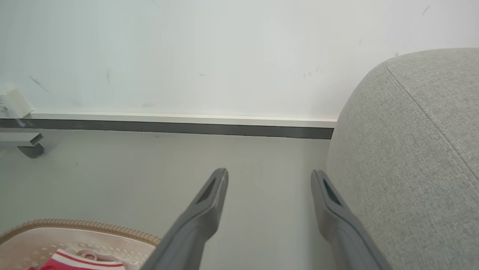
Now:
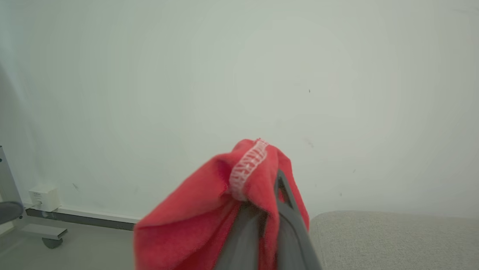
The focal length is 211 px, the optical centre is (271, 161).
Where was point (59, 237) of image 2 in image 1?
[34, 142]
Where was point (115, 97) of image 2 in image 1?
out of view
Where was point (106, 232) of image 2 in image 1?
[93, 136]
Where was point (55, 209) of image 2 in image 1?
[27, 115]
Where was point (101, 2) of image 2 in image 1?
out of view
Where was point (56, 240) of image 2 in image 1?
[32, 147]
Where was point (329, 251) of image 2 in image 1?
[437, 97]
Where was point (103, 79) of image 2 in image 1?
out of view
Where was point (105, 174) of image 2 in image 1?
[62, 57]
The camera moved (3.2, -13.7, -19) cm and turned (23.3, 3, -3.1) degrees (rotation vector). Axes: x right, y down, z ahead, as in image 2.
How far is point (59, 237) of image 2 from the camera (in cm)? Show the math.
In image 1: (34, 142)
Lens distortion: too large to triangulate
Estimated depth ≈ 71.9 cm
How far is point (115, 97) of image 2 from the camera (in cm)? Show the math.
In image 1: out of view, so can't triangulate
Estimated depth ≈ 68.8 cm
